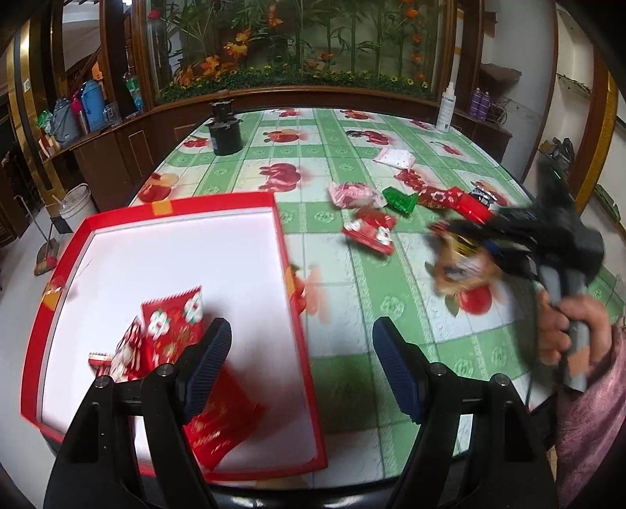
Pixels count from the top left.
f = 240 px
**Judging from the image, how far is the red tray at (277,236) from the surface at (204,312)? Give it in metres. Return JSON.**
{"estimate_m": 0.101}

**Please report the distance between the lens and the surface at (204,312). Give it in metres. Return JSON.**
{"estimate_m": 0.185}

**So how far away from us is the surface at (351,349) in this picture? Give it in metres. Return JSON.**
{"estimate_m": 0.172}

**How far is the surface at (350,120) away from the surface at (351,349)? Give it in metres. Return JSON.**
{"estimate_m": 0.586}

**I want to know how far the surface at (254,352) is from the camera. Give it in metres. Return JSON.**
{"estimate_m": 0.166}

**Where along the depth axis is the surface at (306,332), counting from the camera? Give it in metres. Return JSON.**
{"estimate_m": 0.183}

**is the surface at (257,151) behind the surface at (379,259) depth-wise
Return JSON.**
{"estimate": true}

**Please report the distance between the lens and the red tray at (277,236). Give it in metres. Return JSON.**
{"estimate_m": 0.238}

